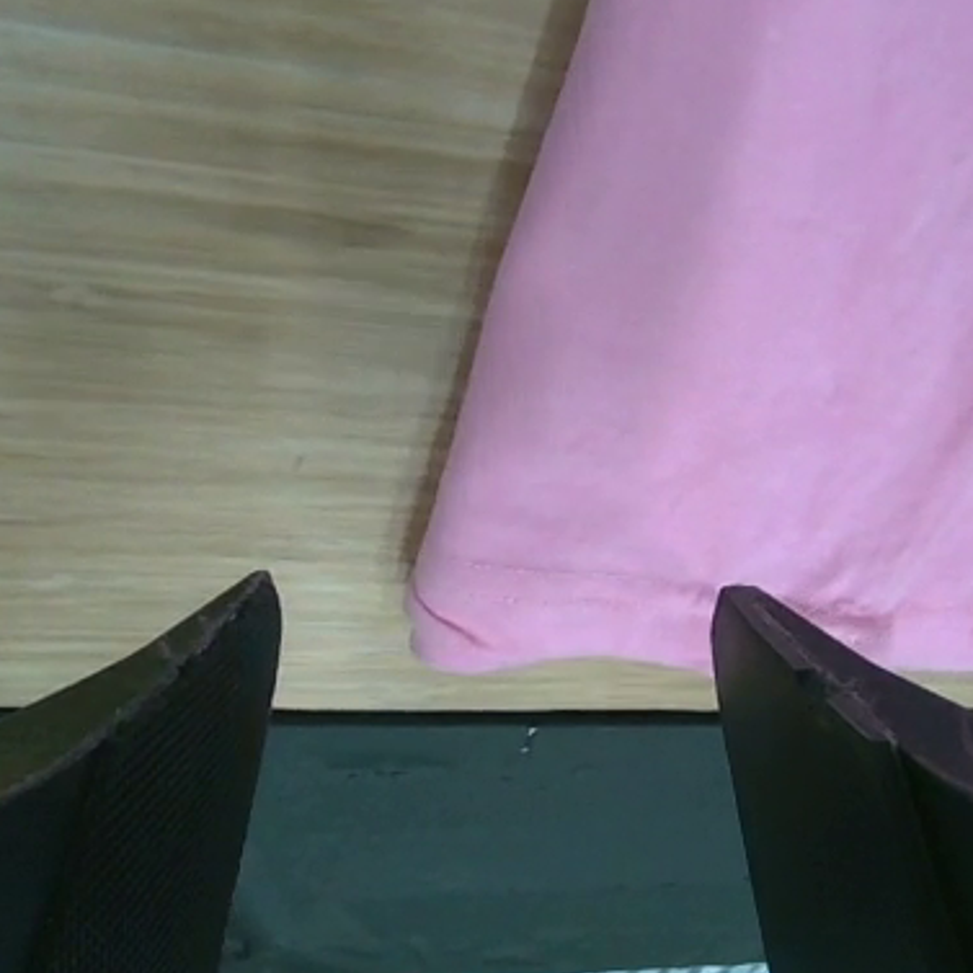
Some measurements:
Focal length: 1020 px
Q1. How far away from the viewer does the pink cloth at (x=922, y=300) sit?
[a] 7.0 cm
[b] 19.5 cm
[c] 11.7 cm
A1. b

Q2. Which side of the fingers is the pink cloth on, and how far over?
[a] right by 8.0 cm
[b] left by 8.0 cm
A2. a

